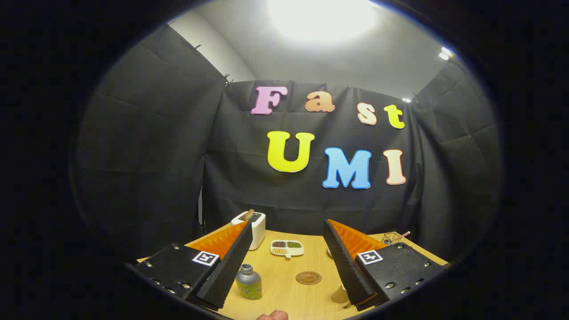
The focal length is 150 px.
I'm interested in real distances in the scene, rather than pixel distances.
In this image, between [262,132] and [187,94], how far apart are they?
2.202ft

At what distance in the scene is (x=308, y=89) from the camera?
3.542 feet

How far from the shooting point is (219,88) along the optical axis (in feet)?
3.346

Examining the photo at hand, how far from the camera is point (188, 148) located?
80.1cm

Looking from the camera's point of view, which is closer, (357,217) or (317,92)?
(357,217)

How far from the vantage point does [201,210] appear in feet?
3.015

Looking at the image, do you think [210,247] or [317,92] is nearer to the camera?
[210,247]

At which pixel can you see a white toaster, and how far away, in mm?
(259, 230), 595 mm

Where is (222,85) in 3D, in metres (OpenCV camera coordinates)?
(-0.616, -0.851, 1.040)

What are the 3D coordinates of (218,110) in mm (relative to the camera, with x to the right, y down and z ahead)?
(-590, -527, 1039)

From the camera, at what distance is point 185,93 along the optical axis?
27.35 inches

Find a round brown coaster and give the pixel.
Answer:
(308, 278)

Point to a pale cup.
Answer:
[340, 294]

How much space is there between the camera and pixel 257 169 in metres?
0.946

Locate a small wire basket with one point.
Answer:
(392, 238)

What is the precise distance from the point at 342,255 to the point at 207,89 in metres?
1.332

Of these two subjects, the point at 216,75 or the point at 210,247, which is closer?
the point at 210,247

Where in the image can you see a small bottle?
(248,282)

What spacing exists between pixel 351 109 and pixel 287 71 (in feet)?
6.126

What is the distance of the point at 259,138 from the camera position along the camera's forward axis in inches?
39.10

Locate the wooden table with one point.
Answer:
(284, 293)

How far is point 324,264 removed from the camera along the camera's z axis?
452mm

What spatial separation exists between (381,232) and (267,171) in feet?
3.208
